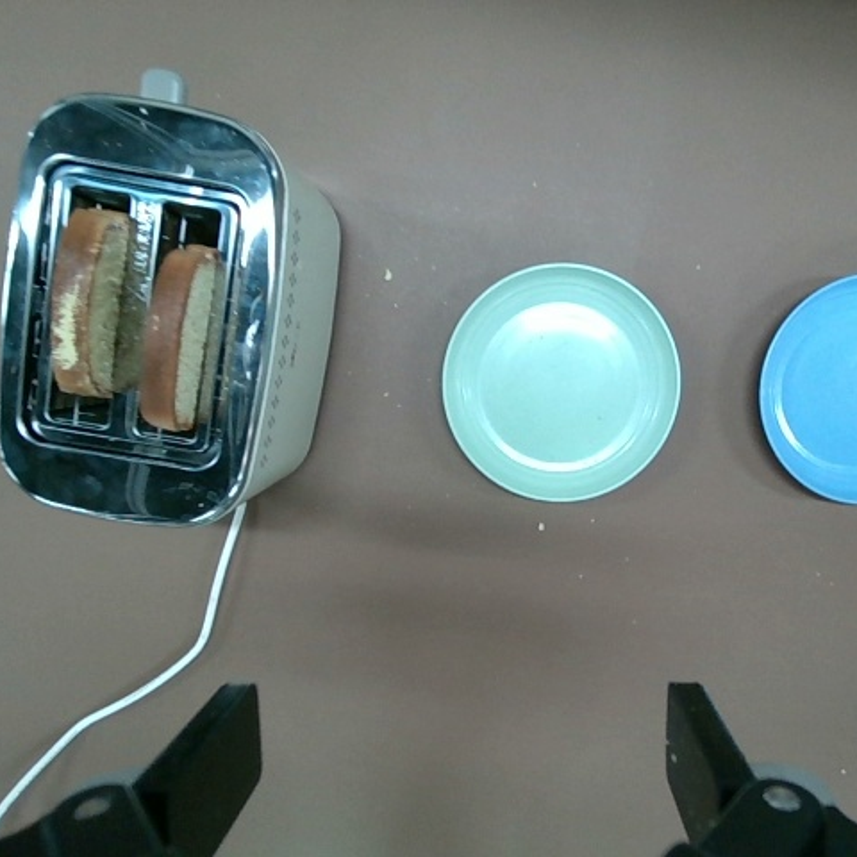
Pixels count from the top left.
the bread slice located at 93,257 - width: 37 millimetres.
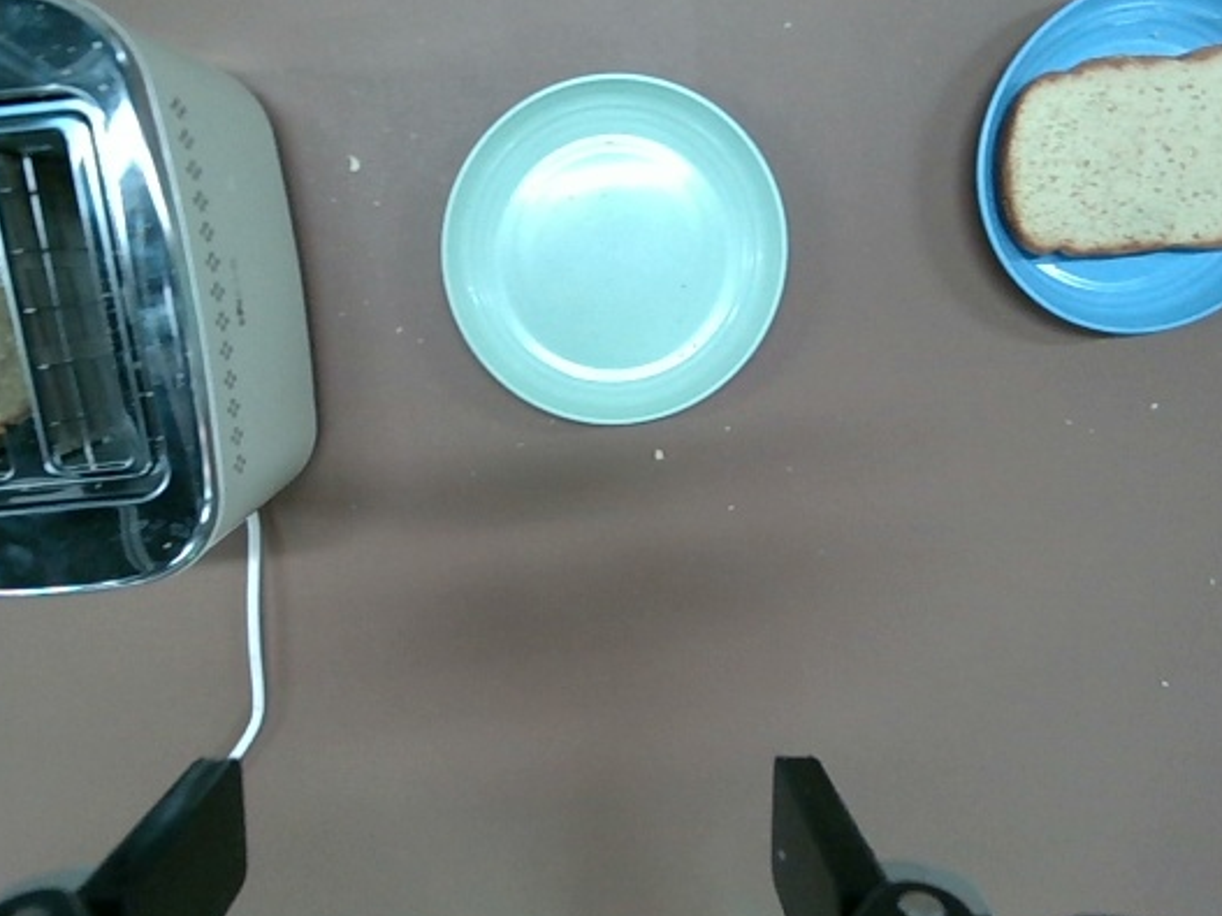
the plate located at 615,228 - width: 199 millimetres.
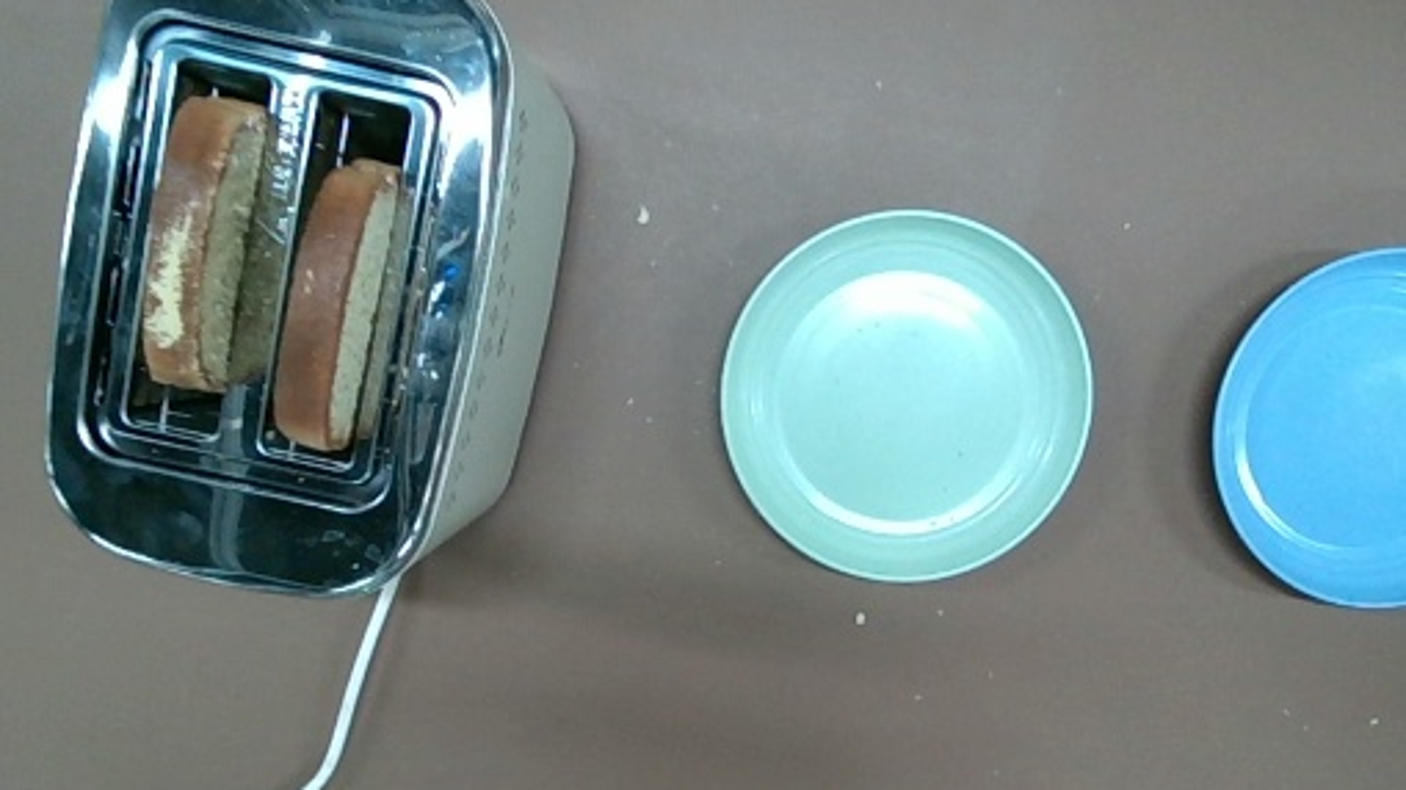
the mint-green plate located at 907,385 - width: 198 millimetres.
